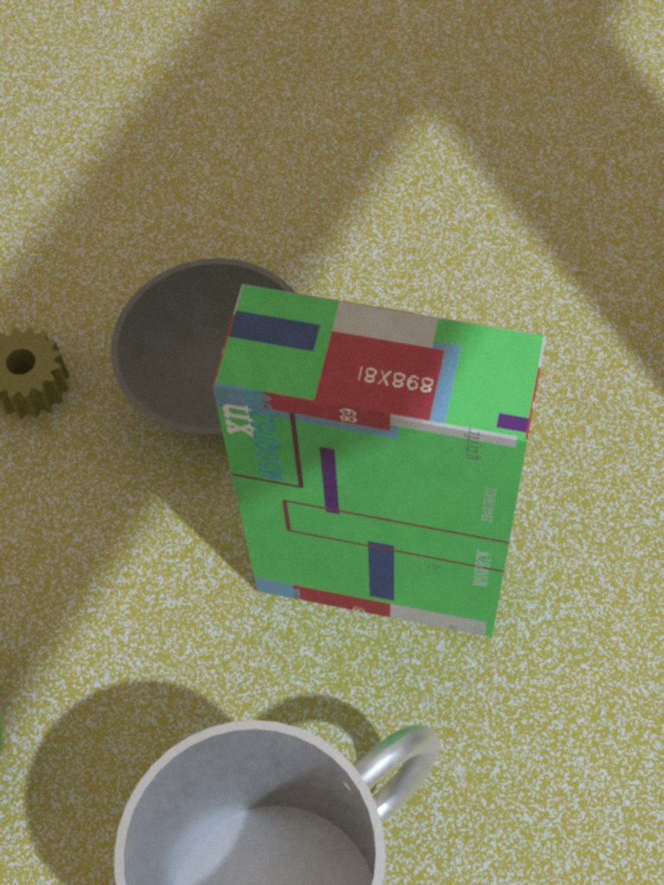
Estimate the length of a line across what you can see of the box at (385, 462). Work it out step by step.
Physical size ≈ 9.9 cm
Opposite edges: (223, 433), (519, 486)
Size in the image = √((519 − 223)² + (486 − 433)²) = 301 px
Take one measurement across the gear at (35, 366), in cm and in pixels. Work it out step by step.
Physical size ≈ 3.7 cm
Opposite edges: (35, 334), (35, 417)
Size in the image = 417 − 334 = 83 px
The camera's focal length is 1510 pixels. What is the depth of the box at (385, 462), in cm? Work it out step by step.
Depth = focal length × physical size / size in the image = 1510 × 9.9 / 301 = 49.7 cm
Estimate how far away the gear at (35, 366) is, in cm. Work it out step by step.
Depth = focal length × physical size / size in the image = 1510 × 3.7 / 83 = 67.3 cm
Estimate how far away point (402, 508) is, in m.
0.52
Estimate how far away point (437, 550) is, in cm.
55.0
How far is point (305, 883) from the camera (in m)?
0.57
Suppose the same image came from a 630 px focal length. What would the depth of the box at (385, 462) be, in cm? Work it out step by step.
Depth = focal length × physical size / size in the image = 630 × 9.9 / 301 = 20.7 cm
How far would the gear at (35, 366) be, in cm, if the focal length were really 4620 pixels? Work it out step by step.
Depth = focal length × physical size / size in the image = 4620 × 3.7 / 83 = 206.0 cm
